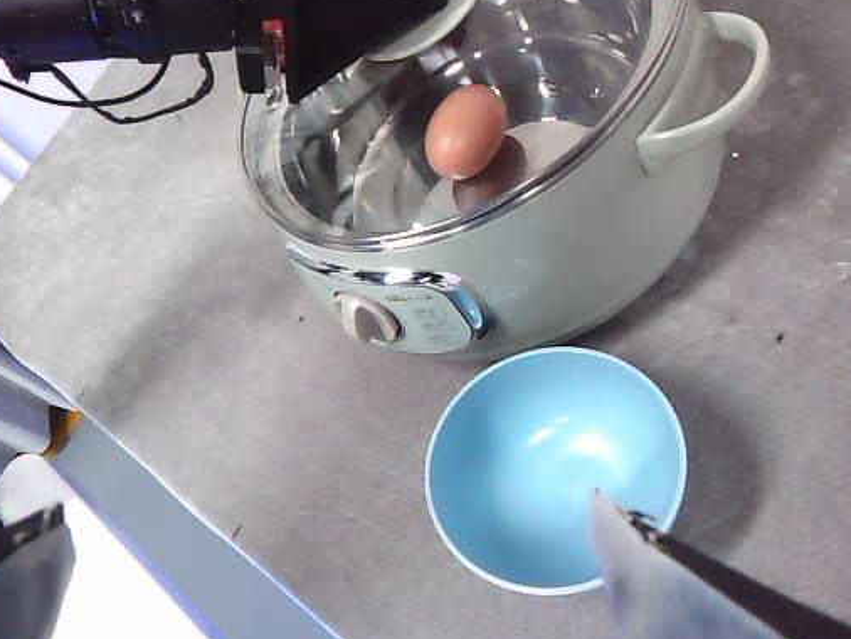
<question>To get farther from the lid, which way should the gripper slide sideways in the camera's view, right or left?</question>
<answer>left</answer>
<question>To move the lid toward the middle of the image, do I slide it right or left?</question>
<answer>left</answer>
